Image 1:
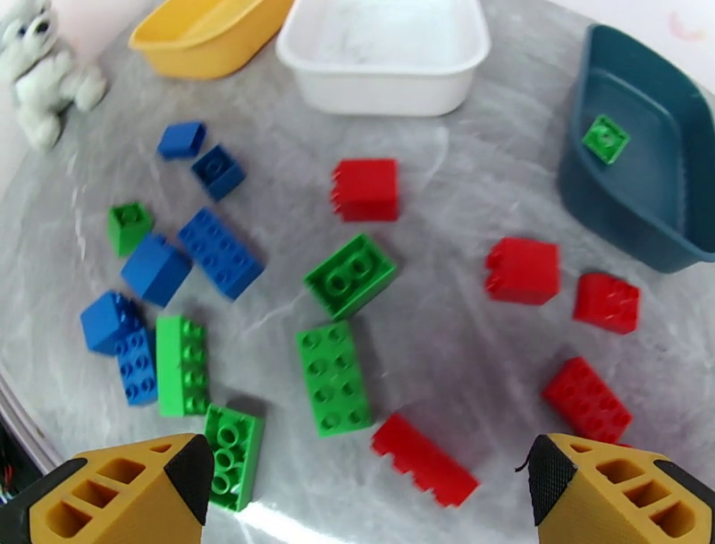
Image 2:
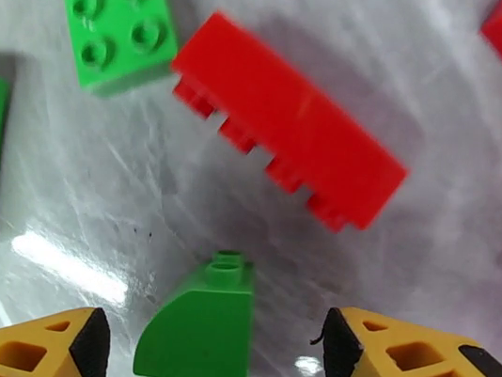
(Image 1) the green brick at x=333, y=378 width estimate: 3 centimetres.
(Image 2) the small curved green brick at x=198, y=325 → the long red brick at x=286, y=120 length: 5 centimetres.
